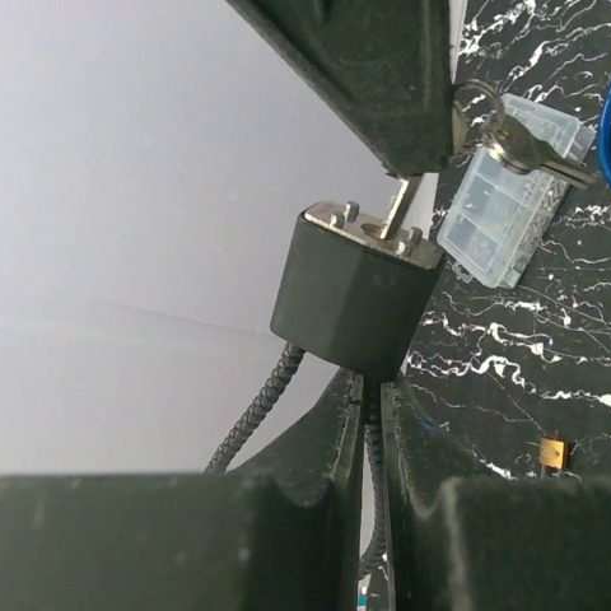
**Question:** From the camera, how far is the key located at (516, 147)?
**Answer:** 11.7 centimetres.

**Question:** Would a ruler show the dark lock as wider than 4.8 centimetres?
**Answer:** No.

